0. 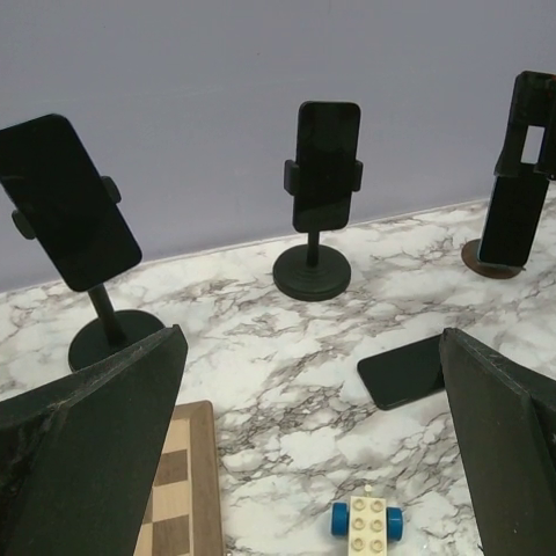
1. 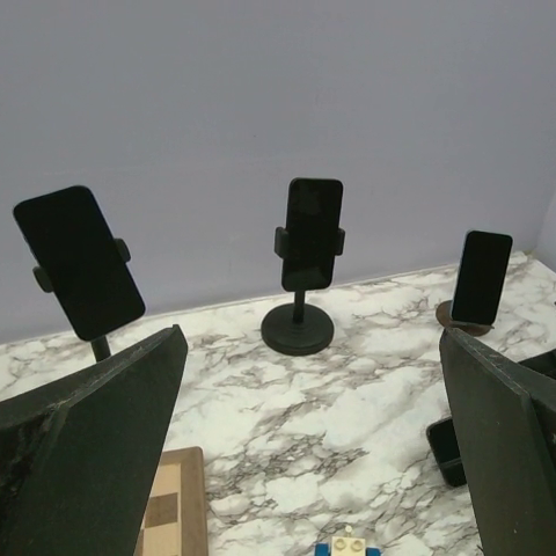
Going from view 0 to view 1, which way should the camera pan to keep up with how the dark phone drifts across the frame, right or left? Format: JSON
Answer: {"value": "right"}
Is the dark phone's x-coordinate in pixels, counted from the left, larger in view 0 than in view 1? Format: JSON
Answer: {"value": "no"}
